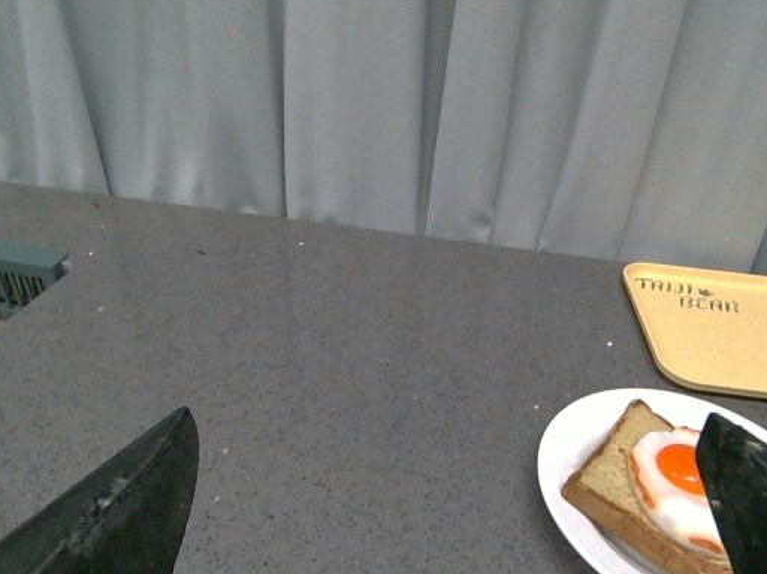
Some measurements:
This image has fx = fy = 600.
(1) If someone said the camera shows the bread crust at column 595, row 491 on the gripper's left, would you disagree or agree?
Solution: disagree
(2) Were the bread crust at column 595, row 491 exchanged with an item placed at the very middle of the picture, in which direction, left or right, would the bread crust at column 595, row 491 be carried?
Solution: left
